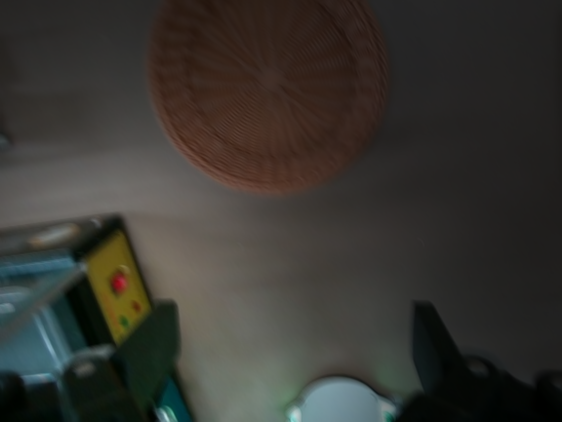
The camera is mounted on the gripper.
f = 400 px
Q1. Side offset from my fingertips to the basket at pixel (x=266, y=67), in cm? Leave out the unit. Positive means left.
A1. 6.5

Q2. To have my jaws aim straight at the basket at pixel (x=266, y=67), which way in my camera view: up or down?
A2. up

